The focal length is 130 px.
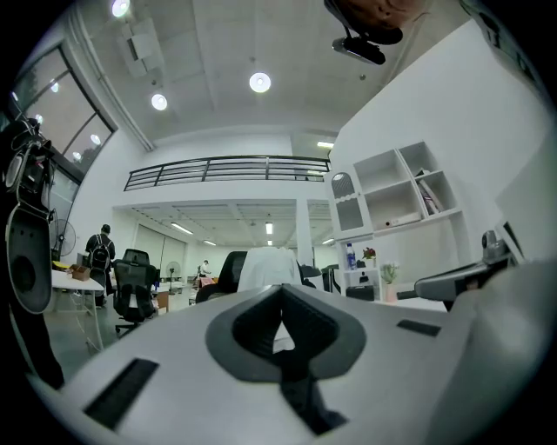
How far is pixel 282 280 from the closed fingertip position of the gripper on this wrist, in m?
0.406

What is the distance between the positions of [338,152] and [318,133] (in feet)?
5.461

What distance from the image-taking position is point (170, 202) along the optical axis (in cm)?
251.6

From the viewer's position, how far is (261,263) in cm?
50.2

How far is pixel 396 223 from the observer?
0.751m

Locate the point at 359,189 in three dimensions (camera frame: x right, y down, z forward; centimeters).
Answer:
(65.4, -27.5, 97.5)

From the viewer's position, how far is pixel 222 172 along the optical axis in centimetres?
301.9

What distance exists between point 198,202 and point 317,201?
2.611 metres

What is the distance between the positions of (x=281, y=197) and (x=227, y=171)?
158.5cm

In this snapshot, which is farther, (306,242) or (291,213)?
(291,213)

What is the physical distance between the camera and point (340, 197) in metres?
1.073

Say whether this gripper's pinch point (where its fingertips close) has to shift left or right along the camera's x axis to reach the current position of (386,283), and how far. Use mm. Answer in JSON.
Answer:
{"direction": "right", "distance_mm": 740}

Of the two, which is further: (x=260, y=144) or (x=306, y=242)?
(x=260, y=144)

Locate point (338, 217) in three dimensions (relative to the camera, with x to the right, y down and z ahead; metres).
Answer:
(0.489, -0.037, 1.049)

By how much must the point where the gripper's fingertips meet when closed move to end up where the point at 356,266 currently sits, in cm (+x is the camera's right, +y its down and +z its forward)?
(58.0, 28.8, 79.0)

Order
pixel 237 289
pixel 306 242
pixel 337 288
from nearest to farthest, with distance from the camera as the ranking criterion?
1. pixel 237 289
2. pixel 337 288
3. pixel 306 242

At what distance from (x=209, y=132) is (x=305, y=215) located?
13.274 ft

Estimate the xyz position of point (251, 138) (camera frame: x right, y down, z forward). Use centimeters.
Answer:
(-86.7, -260.8, 364.3)

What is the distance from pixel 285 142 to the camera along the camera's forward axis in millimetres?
3644

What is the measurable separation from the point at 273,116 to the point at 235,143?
4.945 ft

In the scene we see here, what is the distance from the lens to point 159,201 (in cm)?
247.4

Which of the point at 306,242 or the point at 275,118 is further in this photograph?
the point at 275,118

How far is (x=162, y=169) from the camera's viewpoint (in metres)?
2.924

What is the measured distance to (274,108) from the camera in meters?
3.410

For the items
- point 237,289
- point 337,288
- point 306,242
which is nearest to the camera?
point 237,289

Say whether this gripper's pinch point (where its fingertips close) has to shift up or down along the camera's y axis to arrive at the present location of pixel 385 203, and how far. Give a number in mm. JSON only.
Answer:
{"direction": "up", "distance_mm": 225}

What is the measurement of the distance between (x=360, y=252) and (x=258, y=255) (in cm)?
83.6
